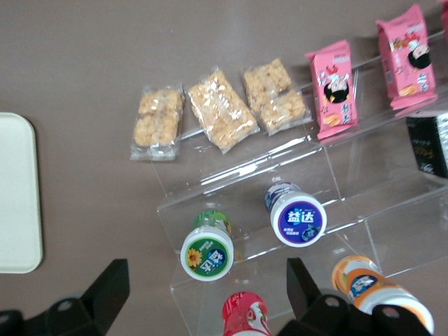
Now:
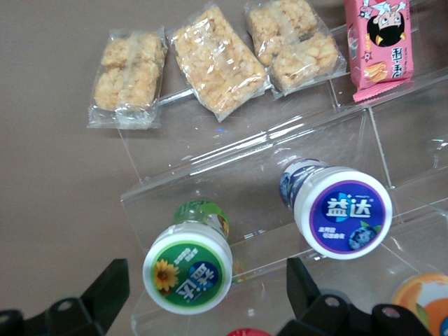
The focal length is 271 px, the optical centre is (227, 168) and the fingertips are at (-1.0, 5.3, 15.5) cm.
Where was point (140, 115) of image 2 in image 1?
[167, 150]
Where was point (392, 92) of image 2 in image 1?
[344, 133]
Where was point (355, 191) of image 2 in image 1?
[304, 207]
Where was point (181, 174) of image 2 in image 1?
[197, 193]
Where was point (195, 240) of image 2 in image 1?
[211, 237]
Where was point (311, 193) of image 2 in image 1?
[279, 208]
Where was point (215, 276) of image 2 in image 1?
[223, 257]
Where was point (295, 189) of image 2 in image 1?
[272, 204]
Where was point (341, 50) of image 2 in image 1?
[310, 100]
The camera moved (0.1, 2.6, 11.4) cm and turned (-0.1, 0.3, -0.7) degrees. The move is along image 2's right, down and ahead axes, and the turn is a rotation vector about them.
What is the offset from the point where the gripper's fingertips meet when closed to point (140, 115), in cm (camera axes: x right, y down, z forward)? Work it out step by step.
Match in image 1: (167, 150)
Lens distortion: small
With the camera's turn undone = (167, 150) rotated by (0.1, -0.3, 0.7) degrees = (166, 149)
Shift in y = 149 − 115 = 34 px
Pixels from centre = 149 − 168 = -19 px
Depth = (focal length × move down − pixels from centre × move ahead) / shift = (271 × 2.6 − (-19) × 11.4) / 34 = (704.6 − (-216.6)) / 34 = 921.2 / 34 = 27.1 cm
Right of the camera = (x − centre x) × depth / focal length = (140 − 227) × 27.1 / 271 = -8.7 cm
Down from the camera = (y − centre y) × depth / focal length = (115 − 168) × 27.1 / 271 = -5.3 cm
Offset = (right, down, depth) − fingertips = (-8.7, -5.3, 27.1) − (-1.0, 5.3, 15.5) = (-7.7, -10.6, 11.6) cm
Between the fingers? no
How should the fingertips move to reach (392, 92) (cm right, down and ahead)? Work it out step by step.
Match in image 1: (344, 133)
Lens distortion: small
With the camera's turn undone = (344, 133) rotated by (0.1, -0.3, 0.7) degrees = (343, 134)
Shift in x = 343 − 392 = -49 px
Pixels from centre = 343 − 227 = 116 px
Depth = (focal length × move right − pixels from centre × move ahead) / shift = (271 × 0.1 − 116 × 11.4) / (-49) = (27.1 − 1322.4) / (-49) = -1295.3 / (-49) = 26.4 cm
Right of the camera ≈ 16.3 cm
Down from the camera ≈ -7.5 cm
Offset = (right, down, depth) − fingertips = (16.3, -7.5, 26.4) − (-1.0, 5.3, 15.5) = (17.3, -12.8, 10.9) cm
Between the fingers? no
